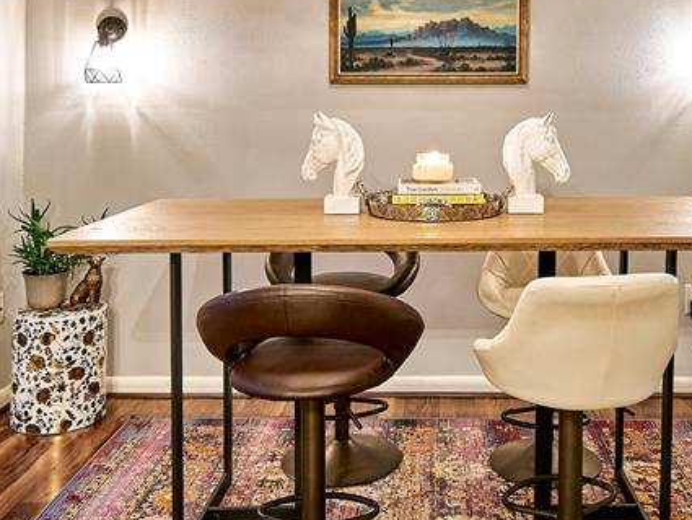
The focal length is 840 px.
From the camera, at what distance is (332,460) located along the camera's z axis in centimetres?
307

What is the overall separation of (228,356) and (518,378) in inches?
26.7

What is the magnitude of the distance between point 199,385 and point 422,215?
6.94ft

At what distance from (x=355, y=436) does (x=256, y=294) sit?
1647 mm

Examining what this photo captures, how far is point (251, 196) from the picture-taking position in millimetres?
3965

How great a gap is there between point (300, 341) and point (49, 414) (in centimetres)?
190

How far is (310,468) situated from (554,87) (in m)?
2.47

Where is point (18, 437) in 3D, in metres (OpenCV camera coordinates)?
(-1.33, 0.73, 3.57)

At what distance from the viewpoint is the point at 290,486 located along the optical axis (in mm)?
2972

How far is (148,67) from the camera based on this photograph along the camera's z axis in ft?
13.0

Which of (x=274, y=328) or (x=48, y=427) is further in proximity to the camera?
(x=48, y=427)

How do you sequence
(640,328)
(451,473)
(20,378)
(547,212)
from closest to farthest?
(640,328) < (547,212) < (451,473) < (20,378)

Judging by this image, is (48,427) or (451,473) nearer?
(451,473)

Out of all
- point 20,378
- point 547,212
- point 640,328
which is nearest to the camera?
point 640,328

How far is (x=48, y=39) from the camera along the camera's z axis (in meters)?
3.97

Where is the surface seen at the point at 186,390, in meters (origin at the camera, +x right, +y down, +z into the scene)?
(-0.74, 0.62, 4.05)

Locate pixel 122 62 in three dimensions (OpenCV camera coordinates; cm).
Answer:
(-102, -91, 395)

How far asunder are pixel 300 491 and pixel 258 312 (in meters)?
0.48

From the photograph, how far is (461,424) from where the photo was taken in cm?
356

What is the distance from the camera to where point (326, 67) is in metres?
3.89

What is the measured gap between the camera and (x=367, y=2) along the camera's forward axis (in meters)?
3.83

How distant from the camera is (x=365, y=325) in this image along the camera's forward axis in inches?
72.8
